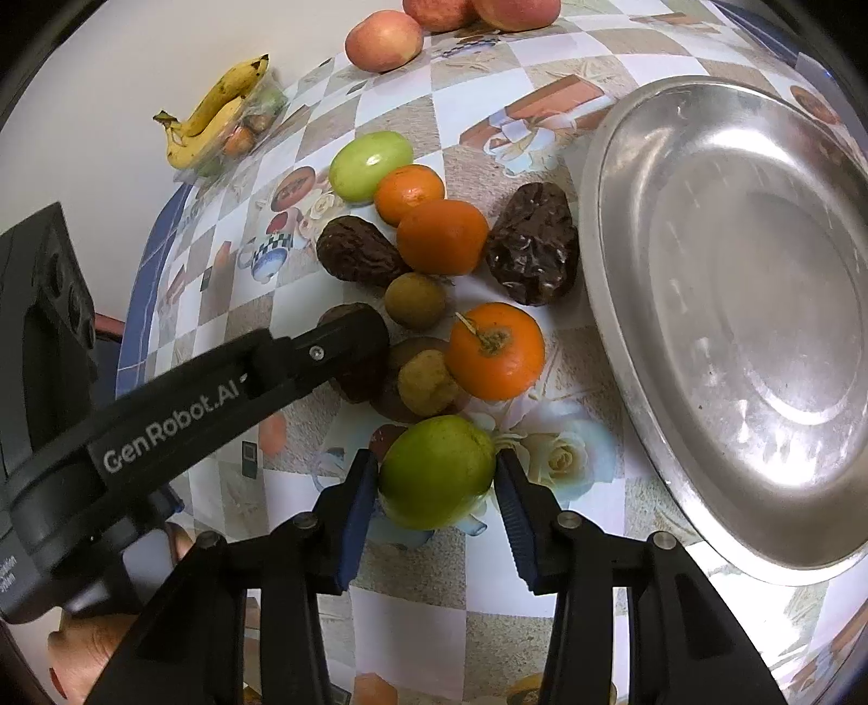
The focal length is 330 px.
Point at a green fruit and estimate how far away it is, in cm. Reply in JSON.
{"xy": [438, 468], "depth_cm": 10.4}
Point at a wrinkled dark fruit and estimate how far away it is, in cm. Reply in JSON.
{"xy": [531, 250], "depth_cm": 10.8}
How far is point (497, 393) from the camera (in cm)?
11.5
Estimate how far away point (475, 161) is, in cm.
15.7
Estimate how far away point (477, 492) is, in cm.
10.7
